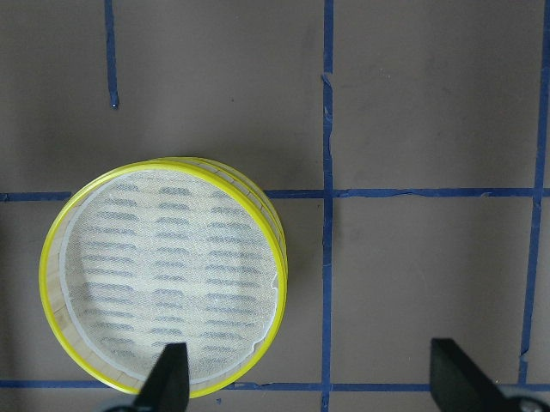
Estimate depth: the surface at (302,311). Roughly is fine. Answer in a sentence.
The distance from the camera to the surface at (302,311) is 48 cm.
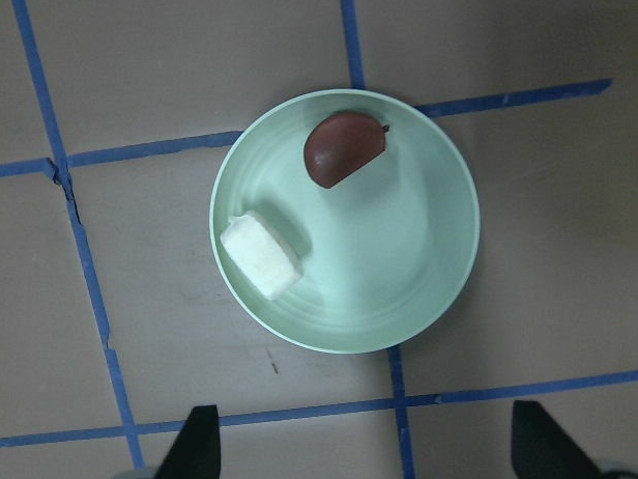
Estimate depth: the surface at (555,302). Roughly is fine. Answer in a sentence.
The distance from the camera to the surface at (555,302) is 39 cm.
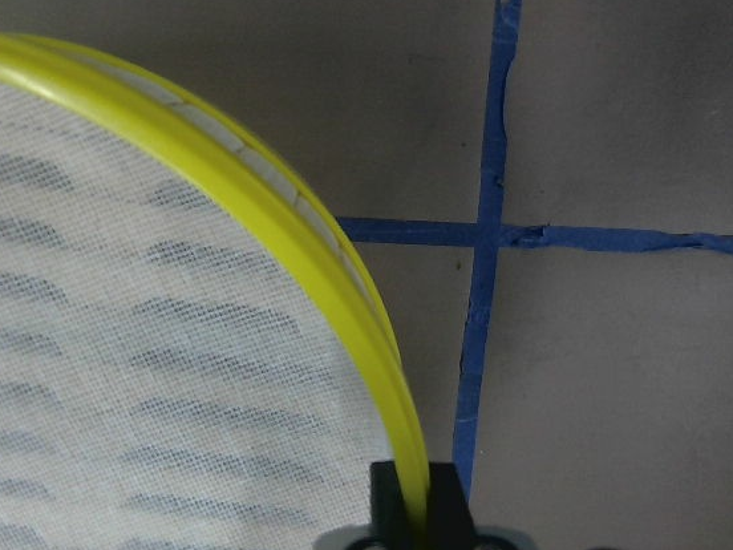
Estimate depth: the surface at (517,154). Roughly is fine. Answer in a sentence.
The distance from the camera to the surface at (517,154) is 25 cm.
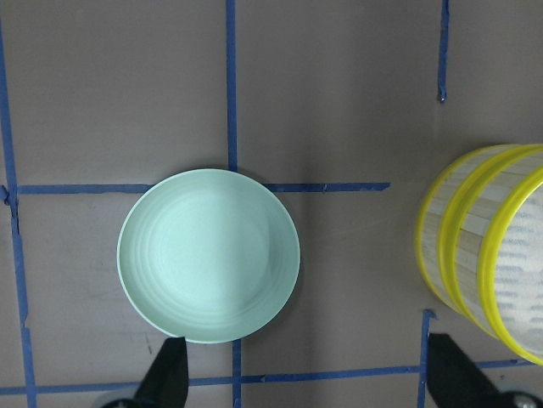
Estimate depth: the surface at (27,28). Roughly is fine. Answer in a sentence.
The distance from the camera to the surface at (27,28) is 41 cm.
